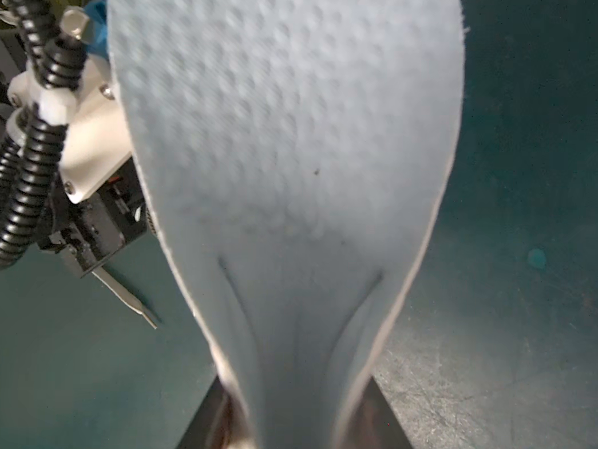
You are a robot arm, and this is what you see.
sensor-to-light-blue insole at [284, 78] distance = 7.7 cm.
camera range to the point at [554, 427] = 23.5 cm.
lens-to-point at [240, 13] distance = 7.3 cm.
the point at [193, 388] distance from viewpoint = 32.1 cm.
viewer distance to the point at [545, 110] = 22.9 cm.
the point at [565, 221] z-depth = 22.8 cm.
